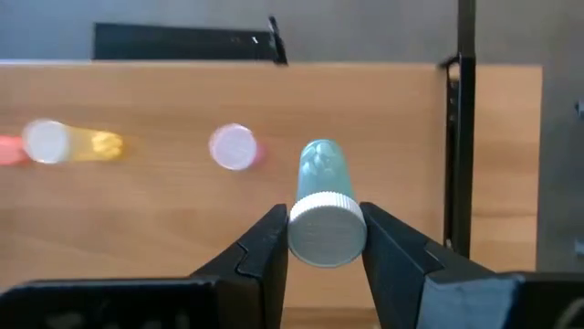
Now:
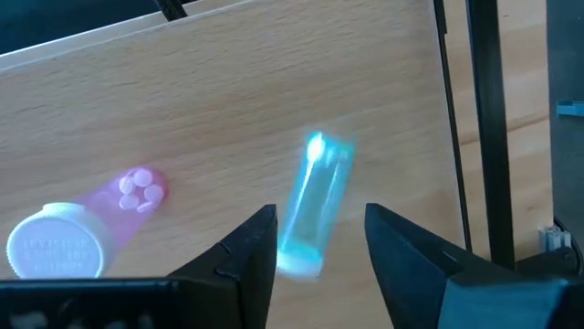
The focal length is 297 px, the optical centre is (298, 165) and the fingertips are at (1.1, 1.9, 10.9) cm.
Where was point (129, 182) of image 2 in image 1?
[241, 146]
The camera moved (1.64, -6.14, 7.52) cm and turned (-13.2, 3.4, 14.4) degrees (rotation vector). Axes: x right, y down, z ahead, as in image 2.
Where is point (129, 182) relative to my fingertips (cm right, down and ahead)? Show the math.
Match in image 1: (241, 146)
Lens distortion: small
With the camera's turn undone = (241, 146) rotated by (13.2, -3.4, -14.4) degrees = (208, 93)
Disparity in y = 93 - 182 = -89 px
Pixels from centre = 93 - 165 = -72 px
Depth = (focal length * move down - pixels from centre * move ahead) / disparity = (297 * (-6.14) - (-72) * 7.52) / (-89) = (-1823.58 - (-541.44)) / (-89) = -1282.14 / (-89) = 14.4 cm
Right of the camera = (x - centre x) * depth / focal length = (129 - 298) * 14.4 / 297 = -8.2 cm
Down from the camera = (y - centre y) * depth / focal length = (182 - 165) * 14.4 / 297 = 0.8 cm
From the fingertips = (right, down, depth) - fingertips = (-8.2, 0.8, 14.4) - (1.1, 1.9, 10.9) = (-9.3, -1.1, 3.5) cm
Between the fingers? no
